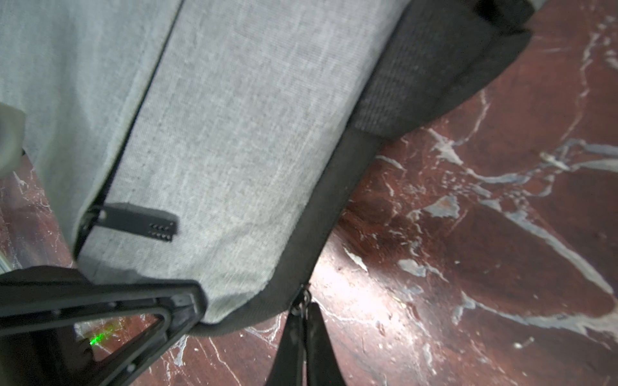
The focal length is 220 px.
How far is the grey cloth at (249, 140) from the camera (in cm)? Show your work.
Real size ≈ 7.3 cm
Edge pixels: (148, 91), (319, 175)
Size in the image = √((319 - 148)² + (175 - 91)²) = 191 px
Depth = focal length · real size / size in the image = 220 · 7.3 / 191 = 8.4 cm
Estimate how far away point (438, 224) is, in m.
0.10
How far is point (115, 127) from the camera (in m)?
0.09
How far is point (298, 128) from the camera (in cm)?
8.1
